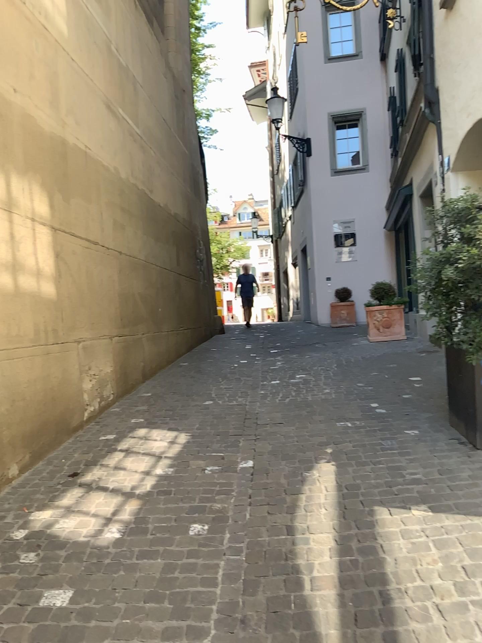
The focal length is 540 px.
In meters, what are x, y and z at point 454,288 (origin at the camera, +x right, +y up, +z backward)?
(1.34, 0.19, -3.39)

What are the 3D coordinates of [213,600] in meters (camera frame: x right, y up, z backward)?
(-0.11, -1.09, -2.08)

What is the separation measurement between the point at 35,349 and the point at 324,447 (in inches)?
82.8

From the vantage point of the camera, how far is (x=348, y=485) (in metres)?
2.98

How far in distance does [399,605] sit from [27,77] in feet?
13.3

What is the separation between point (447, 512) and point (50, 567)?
1.83 meters

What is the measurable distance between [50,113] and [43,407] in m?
2.33

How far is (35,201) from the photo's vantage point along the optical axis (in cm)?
391

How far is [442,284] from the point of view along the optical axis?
348 cm

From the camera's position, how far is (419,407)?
14.4 ft

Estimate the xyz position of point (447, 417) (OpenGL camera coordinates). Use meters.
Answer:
(1.55, -0.74, -4.08)

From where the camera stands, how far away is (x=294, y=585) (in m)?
2.12

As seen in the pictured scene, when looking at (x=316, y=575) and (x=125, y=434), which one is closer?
(x=316, y=575)

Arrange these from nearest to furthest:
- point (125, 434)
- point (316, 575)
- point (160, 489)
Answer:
point (316, 575) → point (160, 489) → point (125, 434)

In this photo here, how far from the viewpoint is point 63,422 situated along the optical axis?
4121mm

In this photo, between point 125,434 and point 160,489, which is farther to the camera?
point 125,434

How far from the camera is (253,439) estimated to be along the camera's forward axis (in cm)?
392

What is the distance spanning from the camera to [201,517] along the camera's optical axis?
275cm

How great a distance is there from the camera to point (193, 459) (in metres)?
3.57

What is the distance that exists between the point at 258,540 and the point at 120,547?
639 millimetres

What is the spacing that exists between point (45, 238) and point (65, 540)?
2289mm

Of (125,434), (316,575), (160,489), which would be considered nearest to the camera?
(316,575)
